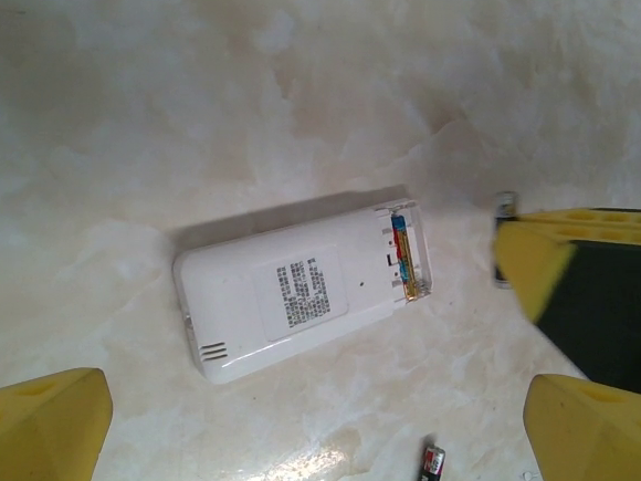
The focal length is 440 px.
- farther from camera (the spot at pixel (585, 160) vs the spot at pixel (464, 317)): the spot at pixel (585, 160)
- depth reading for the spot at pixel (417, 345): 24.0 cm
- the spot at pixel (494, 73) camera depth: 27.9 cm
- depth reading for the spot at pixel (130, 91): 16.7 cm
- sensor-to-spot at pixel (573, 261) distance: 14.8 cm
